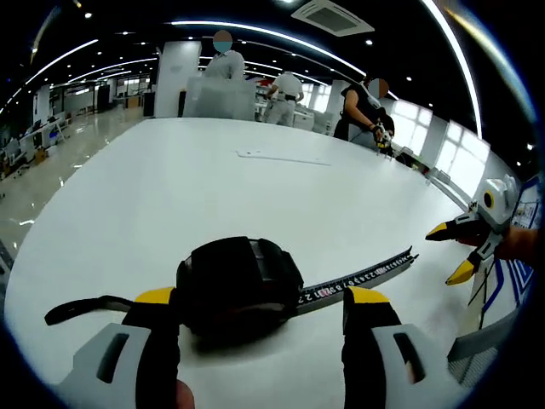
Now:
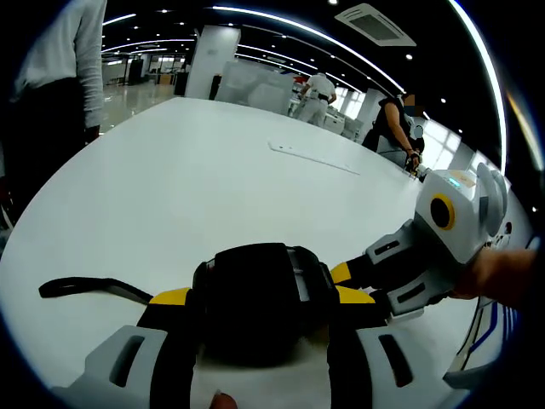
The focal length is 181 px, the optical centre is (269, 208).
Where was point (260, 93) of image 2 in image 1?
[226, 102]
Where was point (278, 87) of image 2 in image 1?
[243, 93]
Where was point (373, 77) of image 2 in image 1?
[336, 69]
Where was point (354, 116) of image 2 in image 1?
[323, 109]
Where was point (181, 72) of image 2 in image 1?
[148, 92]
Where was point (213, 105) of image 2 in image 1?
[181, 122]
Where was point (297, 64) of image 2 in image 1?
[260, 67]
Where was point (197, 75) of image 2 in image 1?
[164, 93]
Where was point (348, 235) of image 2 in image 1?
[325, 225]
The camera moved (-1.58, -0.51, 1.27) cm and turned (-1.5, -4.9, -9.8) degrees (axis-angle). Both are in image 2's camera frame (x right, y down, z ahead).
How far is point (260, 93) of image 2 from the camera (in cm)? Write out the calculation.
Match in image 1: (226, 102)
Lens distortion: too large to triangulate
Estimated depth ≈ 91.5 cm
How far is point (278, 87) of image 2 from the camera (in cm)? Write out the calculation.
Match in image 1: (243, 93)
Lens distortion: too large to triangulate
Estimated depth ≈ 91.0 cm
